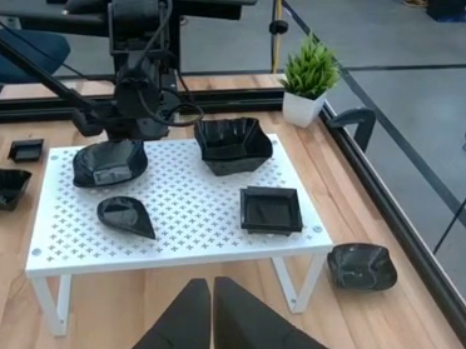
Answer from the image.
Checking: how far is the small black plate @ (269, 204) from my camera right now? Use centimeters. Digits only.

44.5

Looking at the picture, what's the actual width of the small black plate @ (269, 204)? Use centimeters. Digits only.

6.4

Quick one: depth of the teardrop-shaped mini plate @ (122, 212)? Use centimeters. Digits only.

43.1

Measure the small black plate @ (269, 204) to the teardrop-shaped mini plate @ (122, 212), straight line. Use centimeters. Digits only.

16.1

